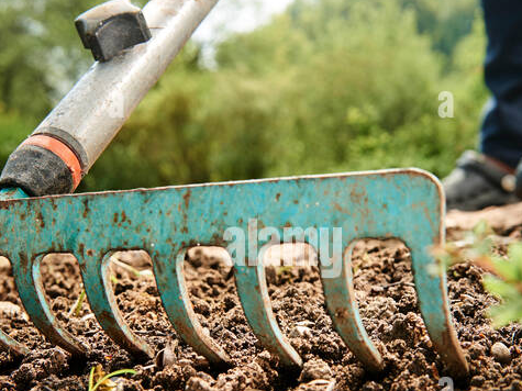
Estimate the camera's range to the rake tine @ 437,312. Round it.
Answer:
32cm
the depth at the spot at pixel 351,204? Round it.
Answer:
33cm
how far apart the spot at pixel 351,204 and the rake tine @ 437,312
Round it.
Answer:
6cm
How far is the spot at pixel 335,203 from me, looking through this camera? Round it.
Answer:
33cm
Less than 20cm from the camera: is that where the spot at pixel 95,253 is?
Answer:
No
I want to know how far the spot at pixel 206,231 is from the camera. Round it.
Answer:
35cm
